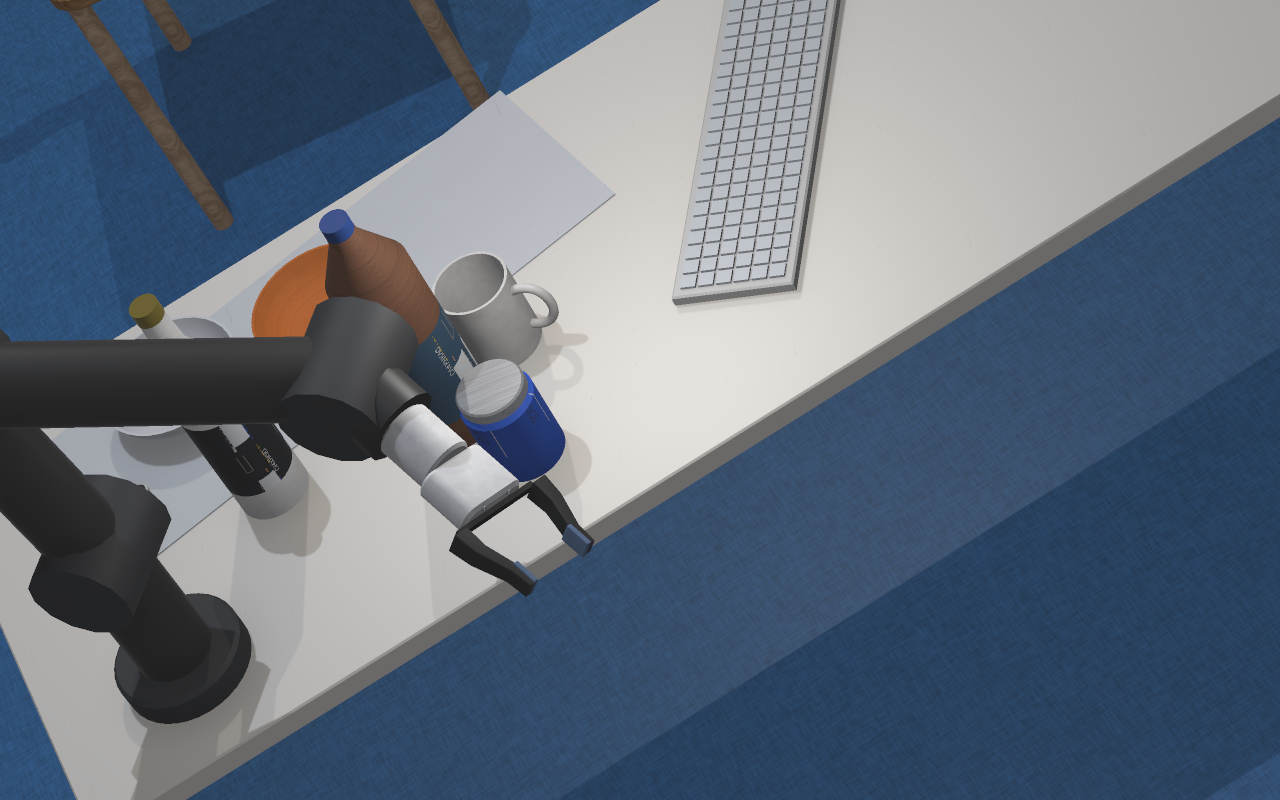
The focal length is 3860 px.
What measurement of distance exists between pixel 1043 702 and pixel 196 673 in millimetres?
968

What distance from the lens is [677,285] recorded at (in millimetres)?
3878

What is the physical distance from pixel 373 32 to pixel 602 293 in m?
1.434

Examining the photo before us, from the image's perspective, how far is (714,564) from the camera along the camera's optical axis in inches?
175.94

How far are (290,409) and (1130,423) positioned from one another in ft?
4.024

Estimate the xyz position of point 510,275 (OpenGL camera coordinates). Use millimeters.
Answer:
(-130, 125, -3870)

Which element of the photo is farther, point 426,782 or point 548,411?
point 426,782

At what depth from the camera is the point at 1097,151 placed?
380.4 centimetres

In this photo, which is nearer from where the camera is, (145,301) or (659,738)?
(145,301)

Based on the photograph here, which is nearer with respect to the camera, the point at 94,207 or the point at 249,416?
the point at 249,416

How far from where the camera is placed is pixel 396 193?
162.60 inches

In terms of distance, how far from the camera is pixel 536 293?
3.857 meters

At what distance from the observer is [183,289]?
508.7 centimetres

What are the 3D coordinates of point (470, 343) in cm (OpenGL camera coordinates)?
(-17.0, 5.7, -388.4)

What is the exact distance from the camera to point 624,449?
3.786 meters

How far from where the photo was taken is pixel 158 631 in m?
3.712

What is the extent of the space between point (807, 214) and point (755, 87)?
0.190 m
